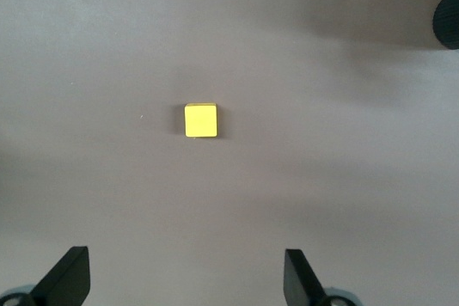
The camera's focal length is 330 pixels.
In the eye-in-hand camera, how far vertically is the yellow block from the gripper's approach line? Answer in a sentence.
=> Nudge it 5 cm up.
Estimate the distance between the camera and the yellow block. Answer in a sentence.
=> It's 52 cm away.
